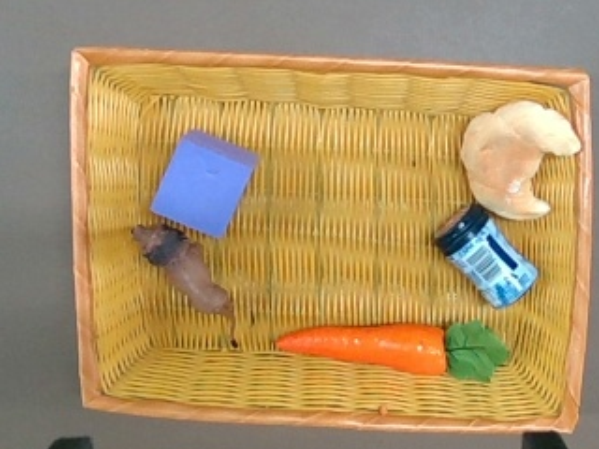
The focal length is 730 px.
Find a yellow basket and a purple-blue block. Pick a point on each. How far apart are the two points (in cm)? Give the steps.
Yellow basket: pixel (358, 178), depth ≈ 60.0 cm
Purple-blue block: pixel (208, 176), depth ≈ 54.2 cm
Gap across the image ≈ 11.2 cm
Depth gap = 60.0 - 54.2 = 5.8 cm
Distance = √(gap across the image² + depth gap²) = √(11.2² + 5.8²) = 12.6 cm
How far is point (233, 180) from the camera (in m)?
0.543
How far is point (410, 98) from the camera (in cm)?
57.3
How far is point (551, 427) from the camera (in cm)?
56.1
